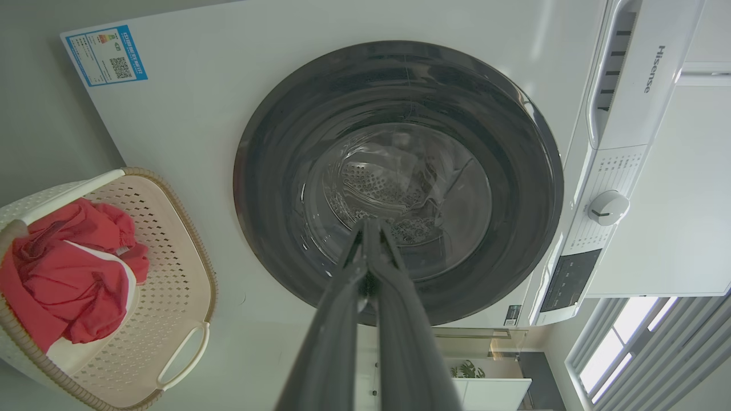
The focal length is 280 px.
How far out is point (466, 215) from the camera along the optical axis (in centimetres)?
45.3

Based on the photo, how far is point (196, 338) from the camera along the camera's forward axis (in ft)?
1.580

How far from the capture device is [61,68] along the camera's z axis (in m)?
0.382

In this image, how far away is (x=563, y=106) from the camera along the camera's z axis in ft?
1.248

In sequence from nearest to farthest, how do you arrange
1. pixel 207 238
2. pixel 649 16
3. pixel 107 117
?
pixel 649 16
pixel 107 117
pixel 207 238

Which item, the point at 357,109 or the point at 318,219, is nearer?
the point at 357,109

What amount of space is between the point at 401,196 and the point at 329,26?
0.269 metres

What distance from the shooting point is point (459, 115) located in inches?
14.47

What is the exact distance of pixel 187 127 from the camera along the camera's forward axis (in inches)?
16.24

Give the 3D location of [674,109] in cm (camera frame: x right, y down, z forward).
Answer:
(47.3, -16.9, 40.0)

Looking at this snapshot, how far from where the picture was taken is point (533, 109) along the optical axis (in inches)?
14.23

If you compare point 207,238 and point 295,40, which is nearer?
point 295,40

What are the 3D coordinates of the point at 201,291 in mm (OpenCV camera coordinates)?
(-297, 132, 497)

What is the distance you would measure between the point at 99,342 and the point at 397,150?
22.60 inches

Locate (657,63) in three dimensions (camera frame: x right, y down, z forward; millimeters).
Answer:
(390, -209, 348)

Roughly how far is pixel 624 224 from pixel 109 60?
882 mm

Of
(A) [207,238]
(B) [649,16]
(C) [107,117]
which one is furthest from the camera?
(A) [207,238]

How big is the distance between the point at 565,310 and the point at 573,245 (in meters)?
0.216

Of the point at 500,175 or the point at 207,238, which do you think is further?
the point at 207,238

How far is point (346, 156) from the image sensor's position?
0.442m

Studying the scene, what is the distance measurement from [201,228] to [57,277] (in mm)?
217

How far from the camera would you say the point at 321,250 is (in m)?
0.525

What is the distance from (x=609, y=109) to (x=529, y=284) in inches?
12.80
